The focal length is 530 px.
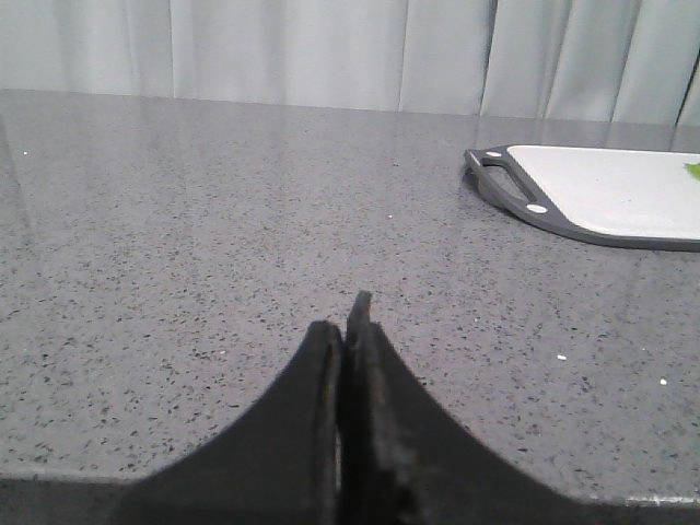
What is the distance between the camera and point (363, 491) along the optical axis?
0.08 m

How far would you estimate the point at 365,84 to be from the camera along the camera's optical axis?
0.75 metres

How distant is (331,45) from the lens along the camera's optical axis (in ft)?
2.39

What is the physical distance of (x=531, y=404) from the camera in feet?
0.73

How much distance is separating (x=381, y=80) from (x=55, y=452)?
0.64 m

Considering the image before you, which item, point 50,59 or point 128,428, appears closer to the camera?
point 128,428

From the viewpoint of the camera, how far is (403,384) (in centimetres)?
9.2

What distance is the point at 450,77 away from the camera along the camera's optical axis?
0.74 m

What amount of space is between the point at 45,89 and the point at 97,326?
63.1 centimetres

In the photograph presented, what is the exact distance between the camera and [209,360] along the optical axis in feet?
0.78

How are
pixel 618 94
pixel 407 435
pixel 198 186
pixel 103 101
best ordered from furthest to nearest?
pixel 618 94 > pixel 103 101 > pixel 198 186 > pixel 407 435

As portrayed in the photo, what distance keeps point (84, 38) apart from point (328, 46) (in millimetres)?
326

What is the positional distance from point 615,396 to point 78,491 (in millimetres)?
210

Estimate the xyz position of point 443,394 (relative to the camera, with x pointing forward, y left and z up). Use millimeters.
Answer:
(226, -39, -65)

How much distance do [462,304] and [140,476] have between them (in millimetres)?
177

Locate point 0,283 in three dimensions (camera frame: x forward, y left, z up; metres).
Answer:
(0.287, 0.186, -0.024)

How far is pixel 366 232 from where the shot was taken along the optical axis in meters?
0.37

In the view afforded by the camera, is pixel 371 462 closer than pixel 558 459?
Yes

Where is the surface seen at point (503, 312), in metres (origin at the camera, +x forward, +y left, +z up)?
(0.287, -0.081, -0.040)

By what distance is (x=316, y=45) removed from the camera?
2.390ft

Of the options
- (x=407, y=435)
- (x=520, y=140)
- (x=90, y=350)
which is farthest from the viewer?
(x=520, y=140)

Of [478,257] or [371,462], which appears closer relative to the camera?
[371,462]

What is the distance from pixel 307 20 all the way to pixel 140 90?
252 millimetres
